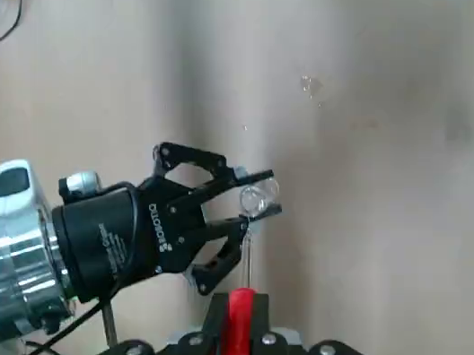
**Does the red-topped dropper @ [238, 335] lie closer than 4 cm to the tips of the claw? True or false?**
True.

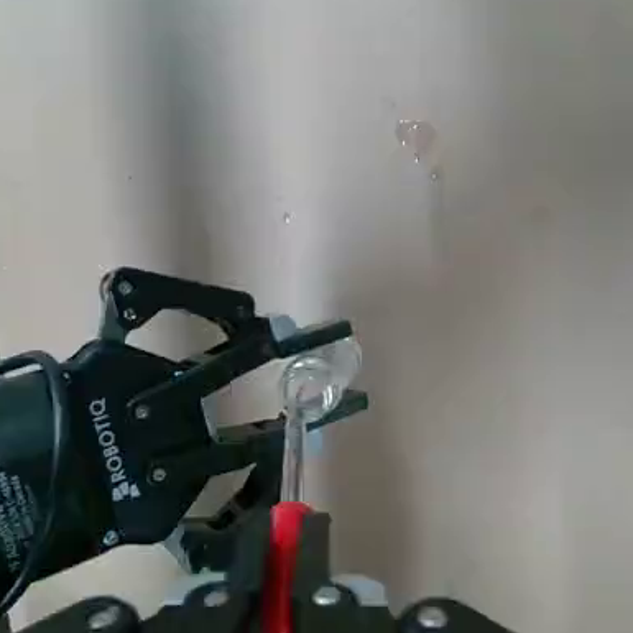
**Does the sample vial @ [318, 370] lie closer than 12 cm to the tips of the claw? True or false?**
True.

